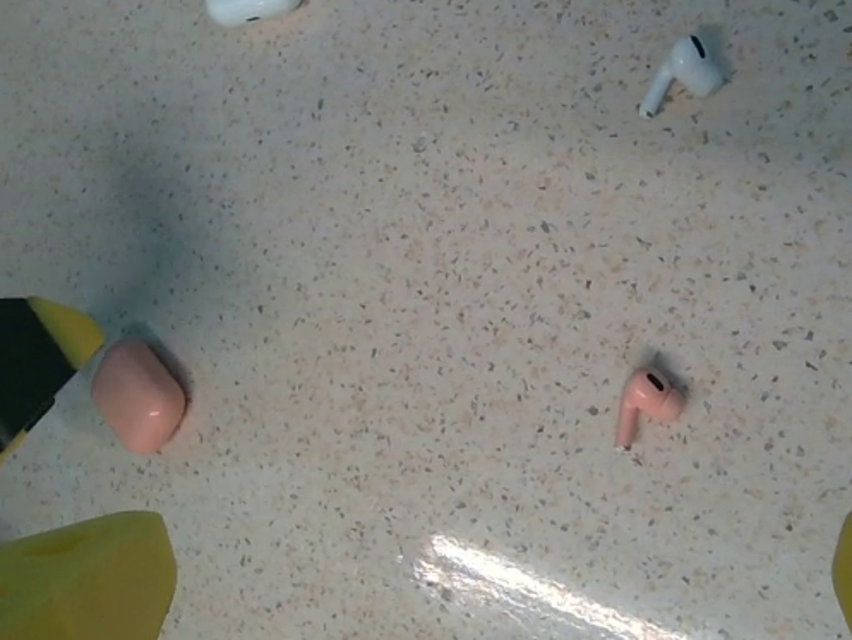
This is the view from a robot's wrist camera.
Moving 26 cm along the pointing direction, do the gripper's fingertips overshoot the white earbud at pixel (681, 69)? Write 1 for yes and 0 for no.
1

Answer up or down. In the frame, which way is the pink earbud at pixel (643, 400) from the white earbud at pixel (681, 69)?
down

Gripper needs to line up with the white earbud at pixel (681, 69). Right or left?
right

